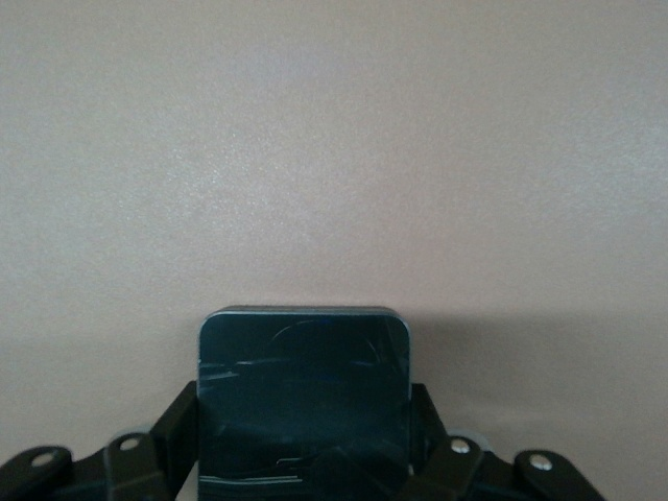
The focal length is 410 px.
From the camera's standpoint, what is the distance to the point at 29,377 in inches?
6.02

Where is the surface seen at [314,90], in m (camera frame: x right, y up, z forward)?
(-0.008, 0.062, 0.155)

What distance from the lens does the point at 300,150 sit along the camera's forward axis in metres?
0.154

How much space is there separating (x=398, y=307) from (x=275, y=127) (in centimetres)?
8.3

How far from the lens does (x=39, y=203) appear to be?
15.5cm

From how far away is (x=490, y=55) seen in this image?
0.504 feet

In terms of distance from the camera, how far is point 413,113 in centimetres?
15.4

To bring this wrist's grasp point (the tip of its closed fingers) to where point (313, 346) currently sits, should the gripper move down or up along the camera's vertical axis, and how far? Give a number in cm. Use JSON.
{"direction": "up", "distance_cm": 2.9}

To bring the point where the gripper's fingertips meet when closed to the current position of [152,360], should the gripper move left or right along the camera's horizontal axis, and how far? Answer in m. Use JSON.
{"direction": "left", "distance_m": 0.059}

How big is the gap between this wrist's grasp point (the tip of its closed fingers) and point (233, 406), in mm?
41

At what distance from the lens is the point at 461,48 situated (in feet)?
0.505

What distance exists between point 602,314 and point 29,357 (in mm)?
218

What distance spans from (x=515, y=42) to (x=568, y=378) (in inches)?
5.07

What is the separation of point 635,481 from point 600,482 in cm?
1.2

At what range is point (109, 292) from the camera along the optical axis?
6.05 inches

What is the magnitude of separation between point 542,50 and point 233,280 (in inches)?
5.79

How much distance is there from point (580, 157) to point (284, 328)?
12.7 cm

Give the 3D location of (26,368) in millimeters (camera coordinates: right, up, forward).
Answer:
(-119, -45, 153)

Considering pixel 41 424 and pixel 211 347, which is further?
pixel 41 424

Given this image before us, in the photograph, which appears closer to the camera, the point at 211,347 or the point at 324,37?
the point at 211,347

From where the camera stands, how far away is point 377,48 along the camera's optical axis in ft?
0.508

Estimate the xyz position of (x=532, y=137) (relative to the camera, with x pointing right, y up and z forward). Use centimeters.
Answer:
(7.4, 4.4, 15.2)

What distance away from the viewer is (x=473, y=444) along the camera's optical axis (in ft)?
0.358

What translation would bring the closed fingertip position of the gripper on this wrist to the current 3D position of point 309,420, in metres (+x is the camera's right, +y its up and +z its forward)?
(0.002, 0.005, -0.032)
